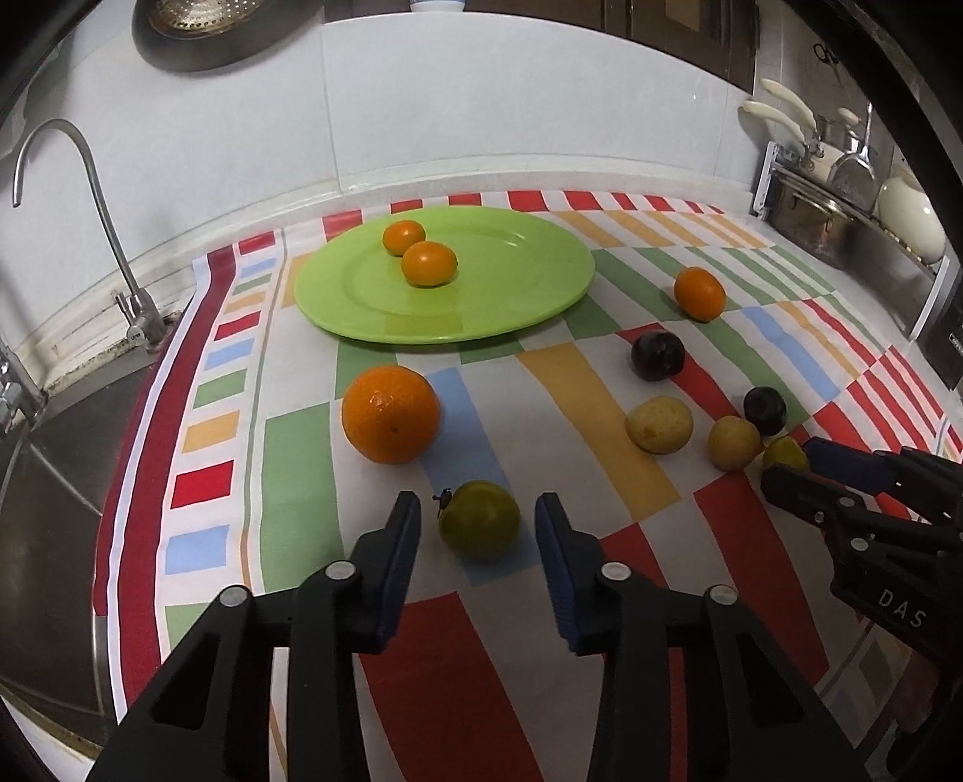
Looking from the camera, on which side of the small dark fruit seen at x=656, y=351 would you fail to find the orange fruit seen at x=389, y=408, left or right?
Answer: right
If you stuck a marker halfway between the orange fruit seen at x=389, y=408 and the small dark fruit seen at x=656, y=351, which side of the marker would the orange fruit seen at x=389, y=408 be on, right or left?
Answer: left
